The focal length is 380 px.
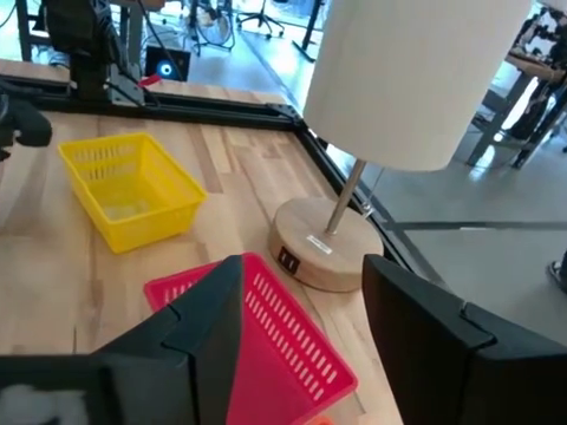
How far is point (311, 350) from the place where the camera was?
12.63 inches

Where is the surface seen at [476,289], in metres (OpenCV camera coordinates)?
(0.977, 0.392, 1.957)

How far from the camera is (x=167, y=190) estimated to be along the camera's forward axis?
1.522 ft

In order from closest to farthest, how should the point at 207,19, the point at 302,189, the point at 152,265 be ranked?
the point at 152,265
the point at 302,189
the point at 207,19

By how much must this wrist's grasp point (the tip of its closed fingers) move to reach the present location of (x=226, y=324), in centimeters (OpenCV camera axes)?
(-2.0, 0.5, -3.1)

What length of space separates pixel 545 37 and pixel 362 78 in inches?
144.11

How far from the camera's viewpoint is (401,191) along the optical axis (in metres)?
2.579

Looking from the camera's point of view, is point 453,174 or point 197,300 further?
point 453,174

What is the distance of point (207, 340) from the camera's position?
0.065 meters

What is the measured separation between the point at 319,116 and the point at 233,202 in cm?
21.4

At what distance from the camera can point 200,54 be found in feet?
11.260

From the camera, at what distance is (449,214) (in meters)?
2.516

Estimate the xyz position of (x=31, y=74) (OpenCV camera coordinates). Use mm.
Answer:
(-430, -234, 639)

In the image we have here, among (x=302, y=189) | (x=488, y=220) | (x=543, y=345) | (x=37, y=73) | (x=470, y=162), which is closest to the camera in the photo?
(x=543, y=345)

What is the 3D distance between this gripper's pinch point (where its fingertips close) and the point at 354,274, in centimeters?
32.8

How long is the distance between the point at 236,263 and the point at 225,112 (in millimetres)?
629

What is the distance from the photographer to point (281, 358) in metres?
0.346

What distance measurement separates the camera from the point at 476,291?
6.392ft

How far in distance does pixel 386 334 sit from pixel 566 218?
350.9 cm

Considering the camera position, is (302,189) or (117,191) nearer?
(117,191)

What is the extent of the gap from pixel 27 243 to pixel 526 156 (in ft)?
13.293

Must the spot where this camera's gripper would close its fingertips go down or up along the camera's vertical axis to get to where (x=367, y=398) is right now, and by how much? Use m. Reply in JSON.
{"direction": "down", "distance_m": 0.149}

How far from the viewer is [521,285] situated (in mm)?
2092

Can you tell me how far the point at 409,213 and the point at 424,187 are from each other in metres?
0.443

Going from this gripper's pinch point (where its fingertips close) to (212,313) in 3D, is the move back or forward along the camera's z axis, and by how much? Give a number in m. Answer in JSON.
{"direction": "back", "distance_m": 0.038}

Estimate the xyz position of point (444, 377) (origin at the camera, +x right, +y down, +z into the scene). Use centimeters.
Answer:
(3.0, 3.1, 7.2)

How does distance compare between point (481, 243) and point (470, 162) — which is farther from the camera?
point (470, 162)
